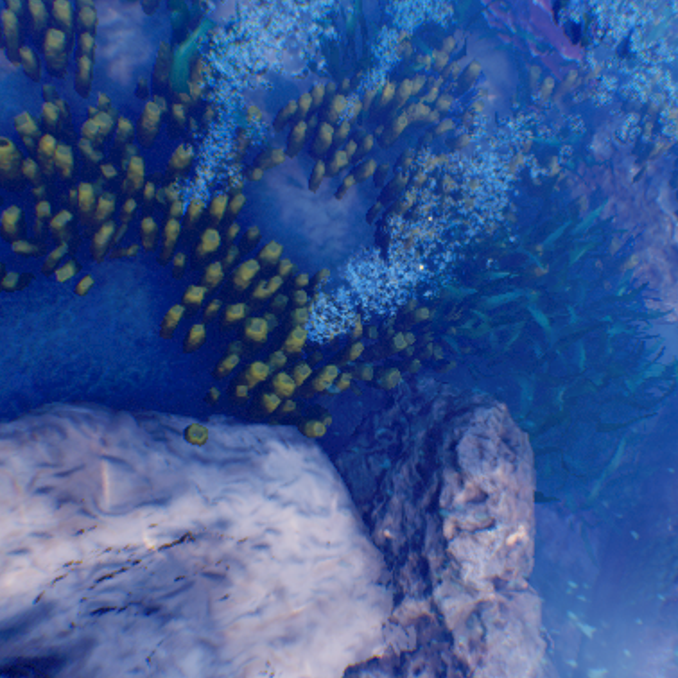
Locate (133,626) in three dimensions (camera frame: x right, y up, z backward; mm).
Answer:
(-1272, -1813, -3739)

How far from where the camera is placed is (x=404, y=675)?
4063 millimetres

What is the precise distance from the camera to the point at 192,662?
3742 millimetres

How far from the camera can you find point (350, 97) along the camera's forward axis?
6586 millimetres

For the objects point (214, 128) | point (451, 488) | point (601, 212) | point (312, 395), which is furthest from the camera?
point (601, 212)

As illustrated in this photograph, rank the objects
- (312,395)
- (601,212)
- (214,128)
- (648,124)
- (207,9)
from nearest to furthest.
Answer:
(312,395) < (214,128) < (207,9) < (648,124) < (601,212)

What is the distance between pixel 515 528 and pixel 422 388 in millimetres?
1490

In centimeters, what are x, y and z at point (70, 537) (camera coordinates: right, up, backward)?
(-157, -118, -357)

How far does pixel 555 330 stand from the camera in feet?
20.5

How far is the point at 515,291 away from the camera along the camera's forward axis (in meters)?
5.92

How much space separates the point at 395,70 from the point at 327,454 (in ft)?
13.7

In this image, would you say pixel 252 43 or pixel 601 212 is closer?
pixel 252 43

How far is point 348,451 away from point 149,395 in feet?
5.58

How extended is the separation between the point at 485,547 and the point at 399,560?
71 cm

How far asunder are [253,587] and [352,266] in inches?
126

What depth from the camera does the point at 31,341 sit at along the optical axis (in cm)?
454

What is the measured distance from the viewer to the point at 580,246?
634 cm

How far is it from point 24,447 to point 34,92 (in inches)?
127

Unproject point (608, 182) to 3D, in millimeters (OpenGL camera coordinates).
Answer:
(3574, 2068, -7270)

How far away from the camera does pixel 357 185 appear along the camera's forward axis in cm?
626

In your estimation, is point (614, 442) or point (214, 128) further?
point (614, 442)

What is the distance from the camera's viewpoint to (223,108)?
5.22 m

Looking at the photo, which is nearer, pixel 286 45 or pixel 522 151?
pixel 286 45
